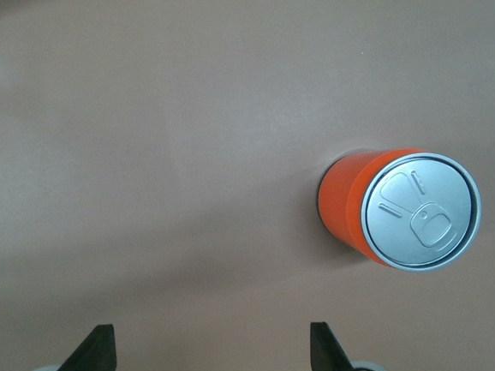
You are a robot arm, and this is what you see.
The can seen at [404, 210] lies to the gripper's right.
The axial distance from the jaws to the can seen at [404, 210] is 28.7 centimetres.
